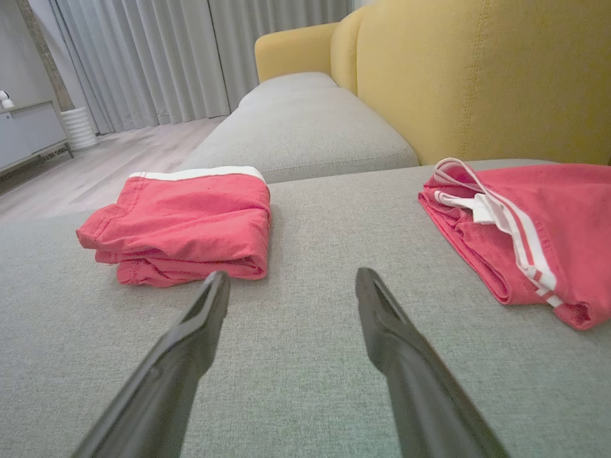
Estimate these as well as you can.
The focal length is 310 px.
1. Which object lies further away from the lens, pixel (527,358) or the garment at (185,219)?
The garment at (185,219).
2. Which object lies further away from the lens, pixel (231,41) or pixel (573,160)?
Pixel (231,41).
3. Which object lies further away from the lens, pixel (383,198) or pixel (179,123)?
Pixel (179,123).
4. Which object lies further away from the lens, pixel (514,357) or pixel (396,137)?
Pixel (396,137).
